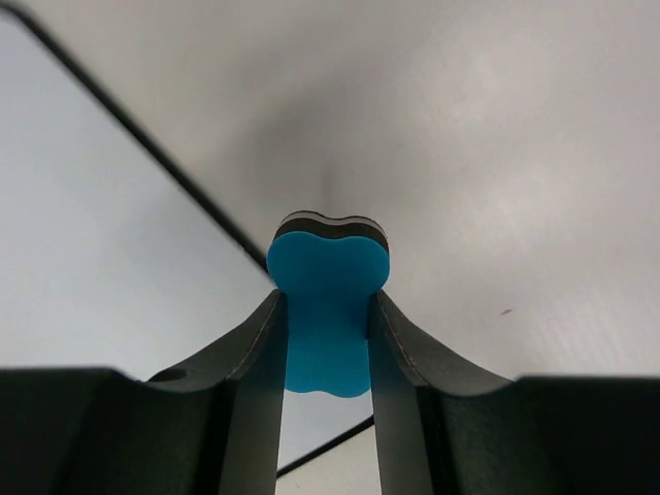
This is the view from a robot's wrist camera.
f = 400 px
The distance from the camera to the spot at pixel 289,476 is 28 cm.
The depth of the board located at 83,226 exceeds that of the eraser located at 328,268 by 9 cm.
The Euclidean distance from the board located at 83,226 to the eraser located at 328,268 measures 16 cm.
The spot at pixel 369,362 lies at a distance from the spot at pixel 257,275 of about 10 cm.
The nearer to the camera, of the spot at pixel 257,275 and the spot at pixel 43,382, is the spot at pixel 43,382.
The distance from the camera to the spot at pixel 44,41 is 19 cm.
